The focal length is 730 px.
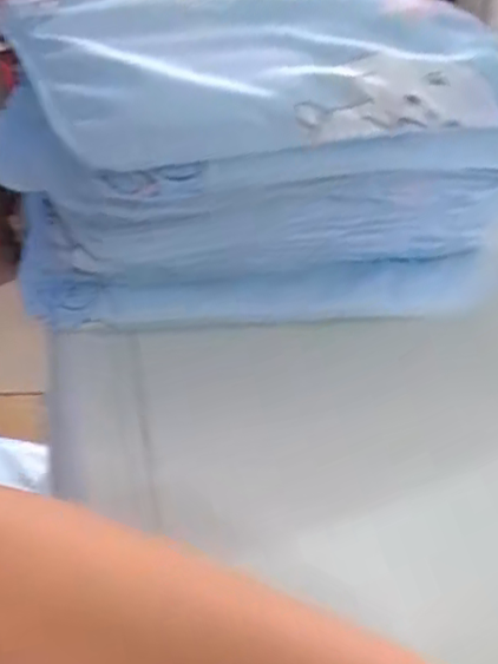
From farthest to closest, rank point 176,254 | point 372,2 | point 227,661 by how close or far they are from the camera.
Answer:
point 372,2 > point 176,254 > point 227,661

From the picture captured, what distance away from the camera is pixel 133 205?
419 millimetres

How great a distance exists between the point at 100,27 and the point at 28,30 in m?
0.06

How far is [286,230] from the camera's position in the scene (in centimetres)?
47.5

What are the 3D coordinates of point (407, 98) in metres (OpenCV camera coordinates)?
(0.094, -0.138, 0.447)

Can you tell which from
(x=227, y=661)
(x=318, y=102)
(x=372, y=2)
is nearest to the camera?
(x=227, y=661)

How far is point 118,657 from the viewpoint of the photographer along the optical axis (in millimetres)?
195

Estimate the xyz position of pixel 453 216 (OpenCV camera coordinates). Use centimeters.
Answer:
(13.4, -7.5, 48.7)

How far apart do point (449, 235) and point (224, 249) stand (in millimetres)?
153

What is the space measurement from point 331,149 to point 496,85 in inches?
5.50

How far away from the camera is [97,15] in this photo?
50.4 cm

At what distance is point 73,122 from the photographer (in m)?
0.42

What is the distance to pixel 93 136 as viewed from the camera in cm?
41.2

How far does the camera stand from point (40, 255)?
49.8 cm

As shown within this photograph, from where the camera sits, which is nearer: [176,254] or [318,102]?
[318,102]

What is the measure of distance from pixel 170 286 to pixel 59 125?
11.6 cm

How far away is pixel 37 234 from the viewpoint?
491 millimetres

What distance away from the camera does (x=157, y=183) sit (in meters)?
0.40

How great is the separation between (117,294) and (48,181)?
82mm

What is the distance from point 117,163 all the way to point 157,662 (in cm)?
27.5

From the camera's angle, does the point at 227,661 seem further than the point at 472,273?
No

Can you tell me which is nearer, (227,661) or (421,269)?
(227,661)

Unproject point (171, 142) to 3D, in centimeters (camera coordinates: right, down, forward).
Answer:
(-4.2, -10.2, 40.2)
